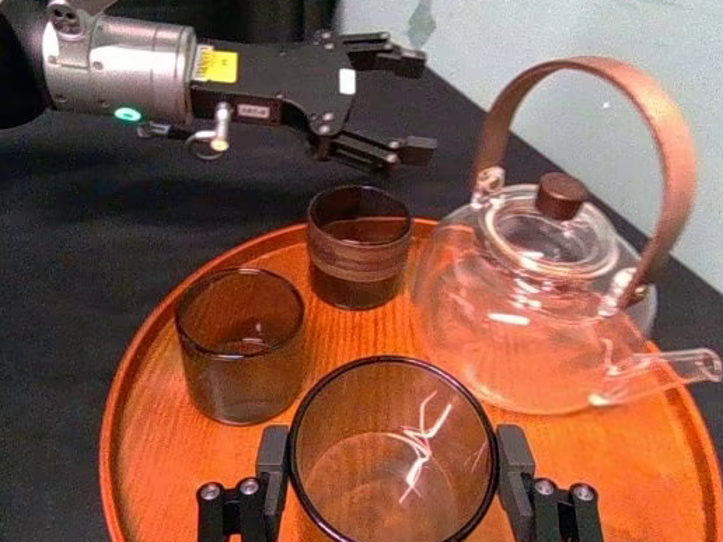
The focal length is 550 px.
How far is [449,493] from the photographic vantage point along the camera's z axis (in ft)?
0.636

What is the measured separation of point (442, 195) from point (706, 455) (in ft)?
0.985

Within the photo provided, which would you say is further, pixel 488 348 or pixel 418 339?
pixel 418 339

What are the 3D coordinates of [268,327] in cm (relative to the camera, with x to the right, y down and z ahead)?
(-5.7, 3.4, 33.8)

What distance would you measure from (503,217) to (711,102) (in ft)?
0.778

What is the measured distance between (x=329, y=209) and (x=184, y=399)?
6.26 inches

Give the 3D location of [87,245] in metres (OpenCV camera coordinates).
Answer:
(-0.203, -0.019, 0.412)

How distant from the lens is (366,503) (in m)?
0.195

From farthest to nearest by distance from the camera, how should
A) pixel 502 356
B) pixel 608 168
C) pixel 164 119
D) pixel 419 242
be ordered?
pixel 608 168, pixel 419 242, pixel 164 119, pixel 502 356

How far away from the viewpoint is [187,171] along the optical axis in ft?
1.649

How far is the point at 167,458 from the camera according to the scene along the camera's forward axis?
282 mm

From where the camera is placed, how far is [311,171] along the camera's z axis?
52.3cm

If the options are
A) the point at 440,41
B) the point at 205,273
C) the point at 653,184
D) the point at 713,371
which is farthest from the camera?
the point at 440,41

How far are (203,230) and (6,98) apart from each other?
16.0 centimetres

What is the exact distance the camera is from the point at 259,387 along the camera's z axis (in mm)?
282

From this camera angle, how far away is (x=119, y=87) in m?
0.314

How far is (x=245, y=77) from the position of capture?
33.2 cm

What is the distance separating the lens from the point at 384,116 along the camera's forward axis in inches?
24.85

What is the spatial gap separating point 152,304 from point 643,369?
0.300 metres

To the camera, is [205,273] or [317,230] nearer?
[317,230]

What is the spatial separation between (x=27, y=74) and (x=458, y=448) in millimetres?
303

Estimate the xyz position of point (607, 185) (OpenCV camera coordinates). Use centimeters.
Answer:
(23.6, -8.2, 52.4)

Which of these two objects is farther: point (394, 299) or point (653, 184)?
point (653, 184)
